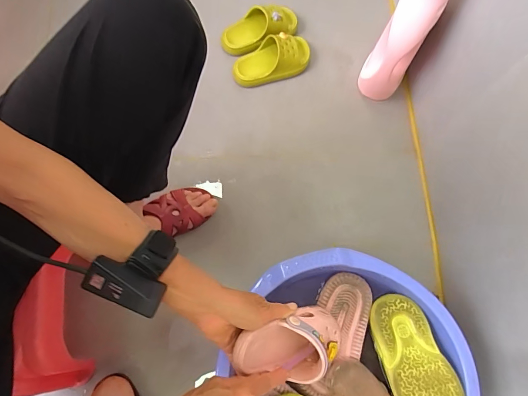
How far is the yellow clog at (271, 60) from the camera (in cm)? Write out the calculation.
Endpoints: (232, 68), (310, 49)
Physical size ≈ 17.5 cm
Size in the image = √((310 - 232)² + (68 - 49)²) = 80 px
Focal length ≈ 340 px
Depth = focal length · physical size / size in the image = 340 · 17.5 / 80 = 74.4 cm
